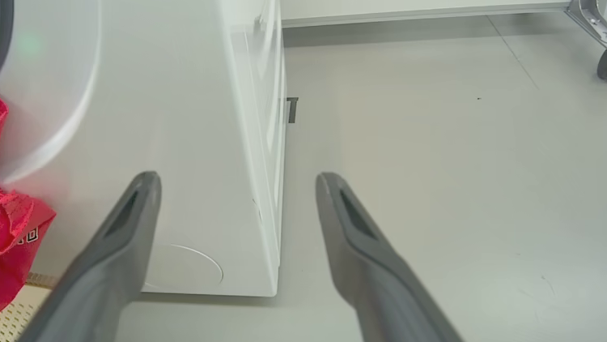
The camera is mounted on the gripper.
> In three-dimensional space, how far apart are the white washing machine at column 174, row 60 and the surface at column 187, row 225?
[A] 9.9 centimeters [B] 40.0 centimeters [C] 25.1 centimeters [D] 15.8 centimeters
D
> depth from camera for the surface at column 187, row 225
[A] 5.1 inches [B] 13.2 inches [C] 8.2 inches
B
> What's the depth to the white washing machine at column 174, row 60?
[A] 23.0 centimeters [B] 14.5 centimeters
A
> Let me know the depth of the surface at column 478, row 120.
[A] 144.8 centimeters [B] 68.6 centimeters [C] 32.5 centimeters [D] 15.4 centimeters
B
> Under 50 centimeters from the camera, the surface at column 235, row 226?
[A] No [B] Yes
B
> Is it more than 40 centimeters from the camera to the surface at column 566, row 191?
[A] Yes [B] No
A
